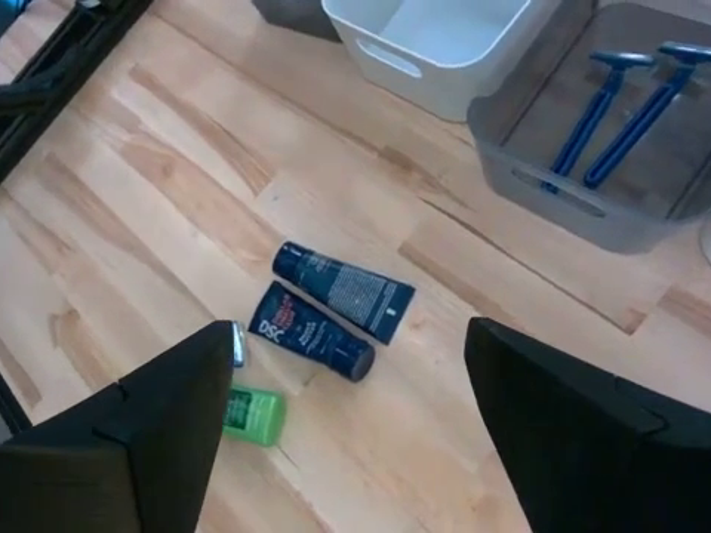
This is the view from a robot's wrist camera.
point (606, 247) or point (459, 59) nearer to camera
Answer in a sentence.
Between point (459, 59) and point (606, 247), the nearer to the camera turns out to be point (606, 247).
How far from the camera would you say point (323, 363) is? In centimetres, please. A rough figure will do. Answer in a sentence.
Relative to the camera, point (323, 363) sits at a depth of 34 cm.
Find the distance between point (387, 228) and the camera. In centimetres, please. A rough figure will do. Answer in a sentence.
Point (387, 228) lies at roughly 38 cm from the camera.
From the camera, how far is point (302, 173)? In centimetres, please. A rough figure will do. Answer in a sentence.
Point (302, 173) is at a depth of 41 cm.
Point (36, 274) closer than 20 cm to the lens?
No.
